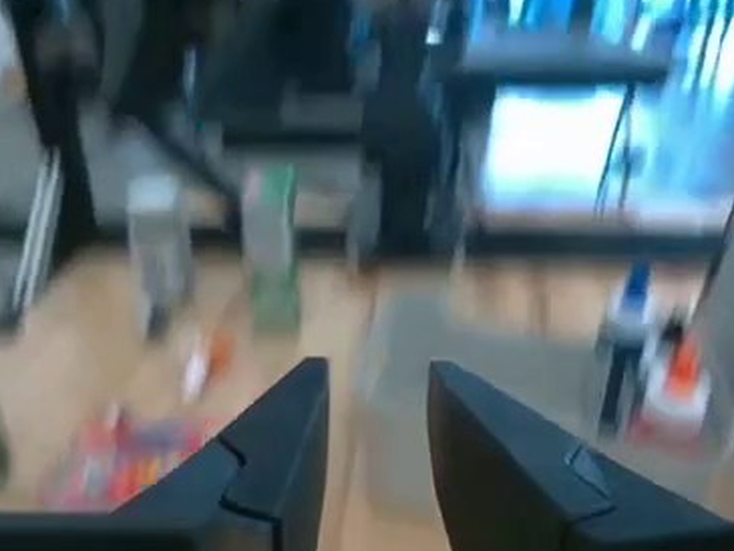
If I'm looking through this camera, how far away is pixel 264,43? A rough figure will do.
=> roughly 22 cm
which one is more distant pixel 560,465 or pixel 330,342
=> pixel 330,342
Quick one: how much further out is pixel 222,260 than pixel 125,493? A rough figure will do.
=> roughly 36 cm
I'd like the distance from the camera to pixel 570,300. A rough figure will do.
=> roughly 61 cm
What's the range from the camera to pixel 678,276? A rough figure will do.
=> roughly 65 cm
